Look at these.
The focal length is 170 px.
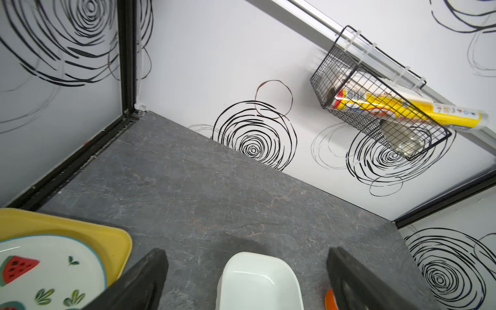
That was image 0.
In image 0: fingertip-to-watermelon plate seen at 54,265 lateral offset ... 29.2 cm to the left
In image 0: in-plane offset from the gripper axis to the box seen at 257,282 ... 2.5 cm to the right and 30.8 cm down
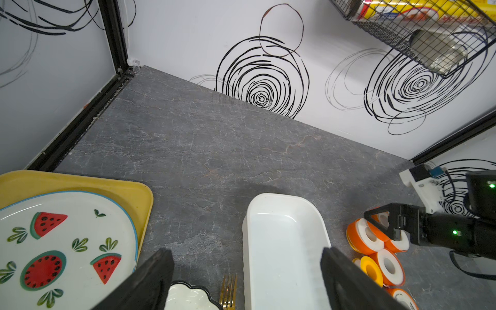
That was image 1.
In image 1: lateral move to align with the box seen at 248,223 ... 0.4 cm to the right
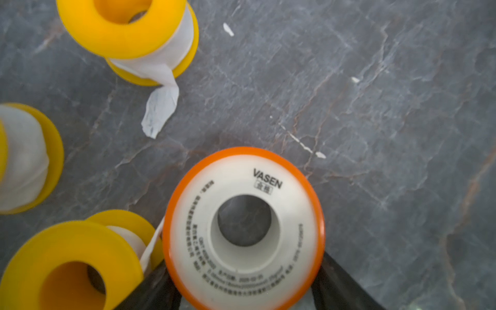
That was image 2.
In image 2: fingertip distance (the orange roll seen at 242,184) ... 4.5 cm
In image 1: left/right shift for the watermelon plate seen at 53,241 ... 27.0 cm to the left
